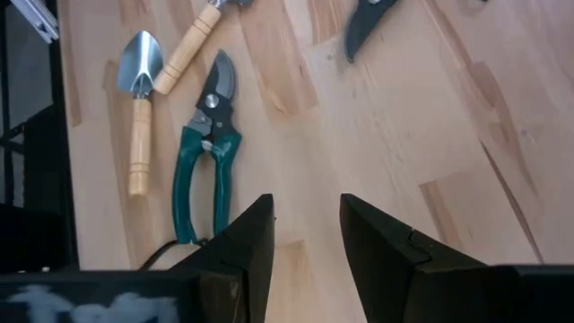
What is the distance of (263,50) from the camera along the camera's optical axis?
0.818 feet

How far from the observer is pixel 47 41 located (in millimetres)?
363

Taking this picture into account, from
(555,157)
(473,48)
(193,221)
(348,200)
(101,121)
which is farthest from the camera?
(101,121)

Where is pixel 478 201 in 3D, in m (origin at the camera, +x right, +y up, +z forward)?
(0.118, -0.025, 0.177)

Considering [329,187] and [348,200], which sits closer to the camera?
[348,200]

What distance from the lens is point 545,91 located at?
17.3 cm

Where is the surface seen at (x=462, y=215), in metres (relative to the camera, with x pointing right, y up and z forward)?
(0.109, -0.034, 0.179)

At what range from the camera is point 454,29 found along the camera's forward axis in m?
0.20

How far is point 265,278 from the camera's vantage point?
0.279ft

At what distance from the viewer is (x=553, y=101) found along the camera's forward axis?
0.561 feet

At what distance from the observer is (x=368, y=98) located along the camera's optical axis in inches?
8.30

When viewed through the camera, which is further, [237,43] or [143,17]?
[143,17]

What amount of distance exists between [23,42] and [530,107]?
0.55m

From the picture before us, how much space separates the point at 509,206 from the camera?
6.72 inches

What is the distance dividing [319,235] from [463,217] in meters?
0.09

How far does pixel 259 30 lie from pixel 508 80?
188 mm

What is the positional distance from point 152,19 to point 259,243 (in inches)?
12.48
